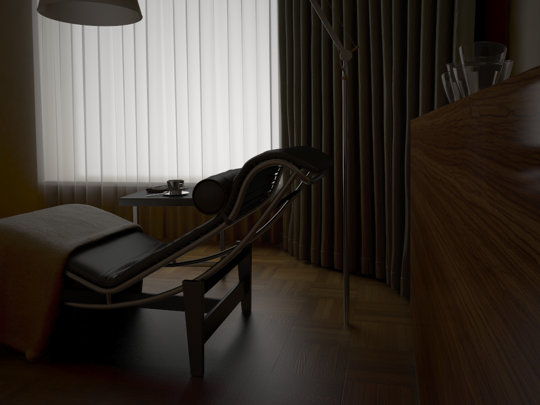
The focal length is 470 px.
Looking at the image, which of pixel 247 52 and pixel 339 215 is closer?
pixel 339 215

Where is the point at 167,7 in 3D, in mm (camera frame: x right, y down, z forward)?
(-783, -1482, 3444)

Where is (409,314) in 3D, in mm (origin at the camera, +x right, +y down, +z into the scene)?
(649, 521, 2237)

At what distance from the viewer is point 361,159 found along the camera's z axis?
106 inches

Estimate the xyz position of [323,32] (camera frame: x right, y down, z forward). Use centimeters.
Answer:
(33, -103, 276)

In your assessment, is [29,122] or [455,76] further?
[29,122]

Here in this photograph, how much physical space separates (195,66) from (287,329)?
221 cm

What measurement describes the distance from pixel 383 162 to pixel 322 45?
0.81 meters

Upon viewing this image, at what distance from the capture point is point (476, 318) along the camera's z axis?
1.71ft

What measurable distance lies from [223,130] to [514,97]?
3242 millimetres

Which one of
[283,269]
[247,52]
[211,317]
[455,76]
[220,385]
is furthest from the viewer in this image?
[247,52]

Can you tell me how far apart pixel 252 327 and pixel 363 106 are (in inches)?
53.1

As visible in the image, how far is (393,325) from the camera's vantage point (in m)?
2.12

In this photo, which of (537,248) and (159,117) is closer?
(537,248)

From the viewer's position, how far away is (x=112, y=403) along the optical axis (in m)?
1.56

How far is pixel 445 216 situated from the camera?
0.77 m

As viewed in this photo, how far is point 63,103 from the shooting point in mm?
3763

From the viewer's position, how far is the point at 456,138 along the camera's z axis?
2.12ft

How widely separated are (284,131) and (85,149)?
5.47 feet

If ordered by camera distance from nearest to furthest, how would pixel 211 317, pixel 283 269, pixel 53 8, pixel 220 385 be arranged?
pixel 220 385, pixel 211 317, pixel 53 8, pixel 283 269

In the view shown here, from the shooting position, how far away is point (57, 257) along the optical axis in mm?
1807

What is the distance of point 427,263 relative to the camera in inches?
43.9

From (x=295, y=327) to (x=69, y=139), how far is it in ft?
8.79
